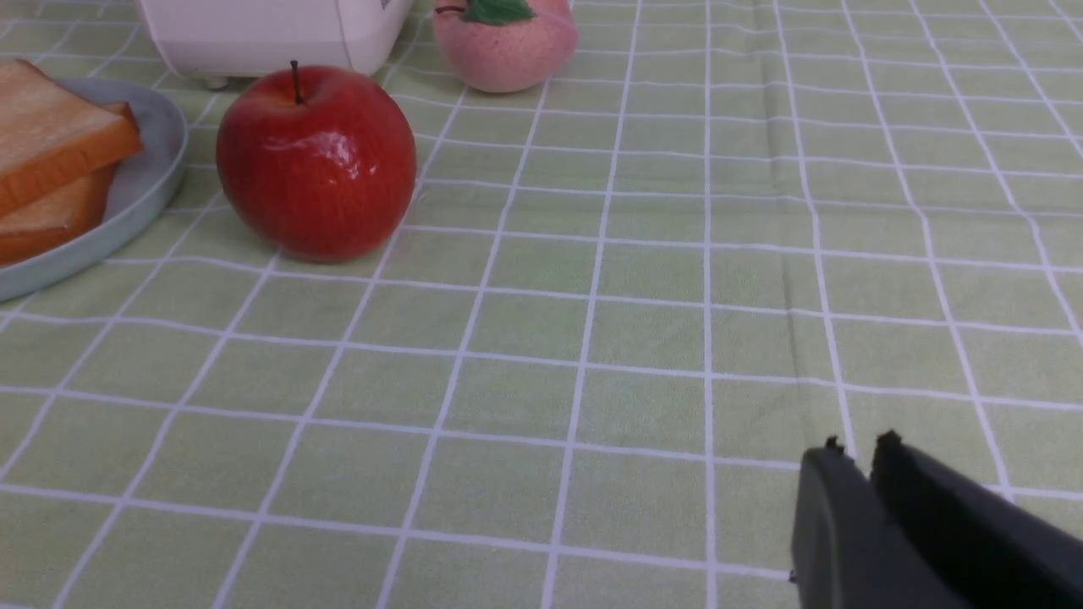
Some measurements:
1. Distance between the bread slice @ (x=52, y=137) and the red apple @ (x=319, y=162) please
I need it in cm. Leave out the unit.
15.6
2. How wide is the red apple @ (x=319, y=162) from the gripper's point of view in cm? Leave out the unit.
8.1
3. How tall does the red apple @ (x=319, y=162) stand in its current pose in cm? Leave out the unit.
7.2
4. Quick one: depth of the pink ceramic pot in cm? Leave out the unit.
41.7
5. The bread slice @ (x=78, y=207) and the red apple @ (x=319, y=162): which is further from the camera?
bread slice
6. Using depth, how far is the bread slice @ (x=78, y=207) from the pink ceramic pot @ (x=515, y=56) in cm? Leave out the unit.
22.5
